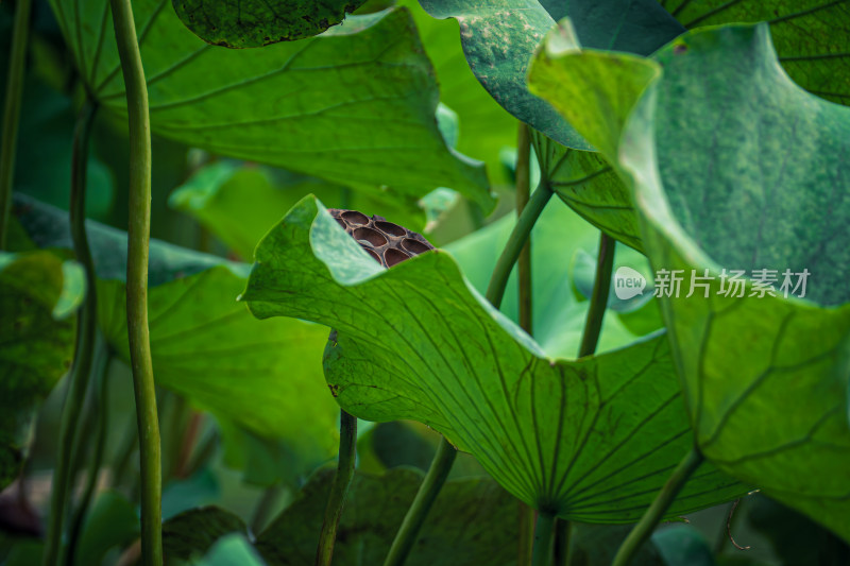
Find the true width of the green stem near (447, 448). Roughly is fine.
11 mm

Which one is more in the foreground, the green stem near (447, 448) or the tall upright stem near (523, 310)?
the green stem

